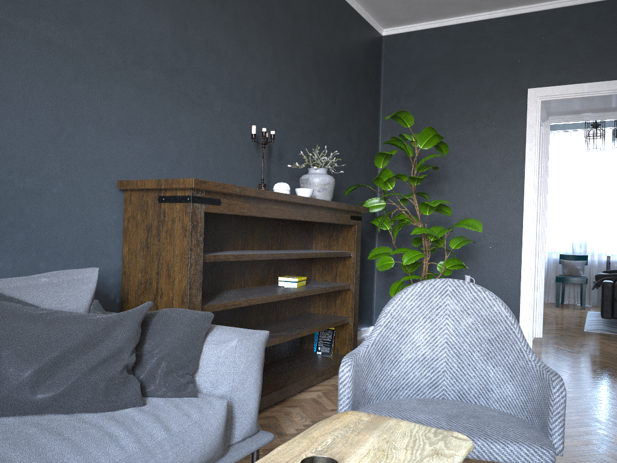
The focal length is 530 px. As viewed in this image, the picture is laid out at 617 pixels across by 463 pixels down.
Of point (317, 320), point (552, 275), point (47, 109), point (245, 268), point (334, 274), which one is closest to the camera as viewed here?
point (47, 109)

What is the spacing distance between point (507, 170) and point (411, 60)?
4.64 ft

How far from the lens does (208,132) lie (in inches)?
118

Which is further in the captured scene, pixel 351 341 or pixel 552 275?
pixel 552 275

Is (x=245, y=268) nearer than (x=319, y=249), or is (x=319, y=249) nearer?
(x=245, y=268)

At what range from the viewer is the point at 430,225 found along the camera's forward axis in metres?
5.02

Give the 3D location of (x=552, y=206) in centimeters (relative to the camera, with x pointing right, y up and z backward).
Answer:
(394, 54, -864)

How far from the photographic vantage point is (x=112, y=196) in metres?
2.44

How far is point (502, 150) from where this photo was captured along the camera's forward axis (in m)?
4.72

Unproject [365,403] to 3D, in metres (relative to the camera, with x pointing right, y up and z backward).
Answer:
(0.18, -0.53, -1.73)

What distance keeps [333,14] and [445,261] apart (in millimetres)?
2192

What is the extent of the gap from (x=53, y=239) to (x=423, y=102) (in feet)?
12.5

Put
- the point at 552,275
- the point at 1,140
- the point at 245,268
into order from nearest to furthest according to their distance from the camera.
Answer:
the point at 1,140 → the point at 245,268 → the point at 552,275

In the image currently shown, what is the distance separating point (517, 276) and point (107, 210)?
11.7ft

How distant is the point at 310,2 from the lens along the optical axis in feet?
13.1

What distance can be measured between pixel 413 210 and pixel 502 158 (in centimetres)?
92

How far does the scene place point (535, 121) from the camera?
4561 millimetres

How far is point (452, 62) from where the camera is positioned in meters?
4.94

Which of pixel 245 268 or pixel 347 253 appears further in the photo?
pixel 347 253

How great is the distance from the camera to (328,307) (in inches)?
156

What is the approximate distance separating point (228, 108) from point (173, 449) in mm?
2167

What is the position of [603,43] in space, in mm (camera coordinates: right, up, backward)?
(2404, 1604, -4355)

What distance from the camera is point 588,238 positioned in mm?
8418
